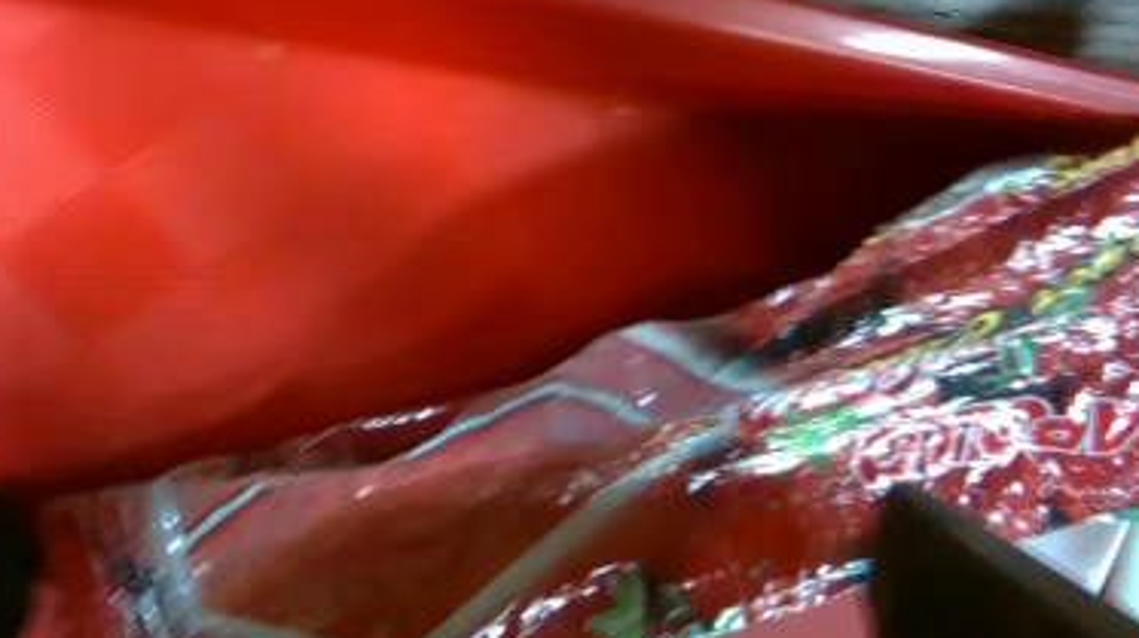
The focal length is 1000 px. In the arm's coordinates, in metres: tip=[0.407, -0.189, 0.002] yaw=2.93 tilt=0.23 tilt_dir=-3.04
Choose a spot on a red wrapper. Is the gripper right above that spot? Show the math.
Red wrapper: at (1045, 358)
Where the gripper would land: (438, 532)
Error right in the image ≈ 0.054 m
Error up in the image ≈ 0.019 m
Image right, in the arm's axes = (cos(yaw), sin(yaw)) = (cos(2.93), sin(2.93)) = (-0.978, 0.210)
Image up, in the arm's axes = (-sin(yaw), cos(yaw)) = (-0.210, -0.978)
Move = error right × image right + error up × image up = 0.054 × (-0.978, 0.210) + 0.019 × (-0.210, -0.978) = (-0.057, -0.007) m
Goal = tip + move = (0.407, -0.189) + (-0.057, -0.007) = (0.350, -0.196) m
Distance to move = √((-0.057)² + (-0.007)²) = 0.057 m
Lined up (within 0.02 m)? 0.057 ≥ 0.02, so no
